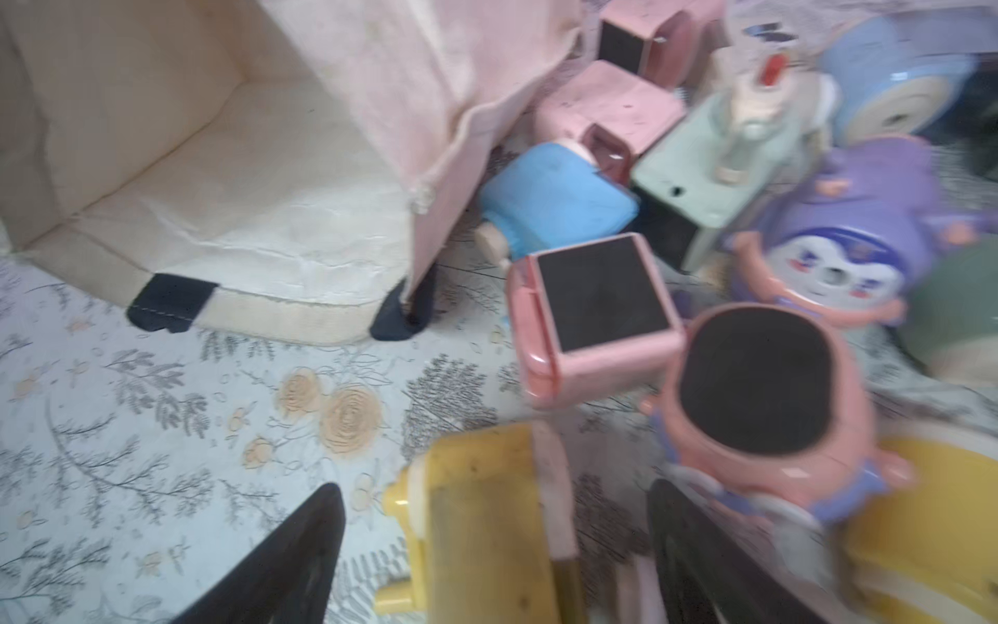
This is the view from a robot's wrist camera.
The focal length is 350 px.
distance from fingertips to the yellow sharpener at <486, 529>, in cm? A rough figure will do.
Answer: 5
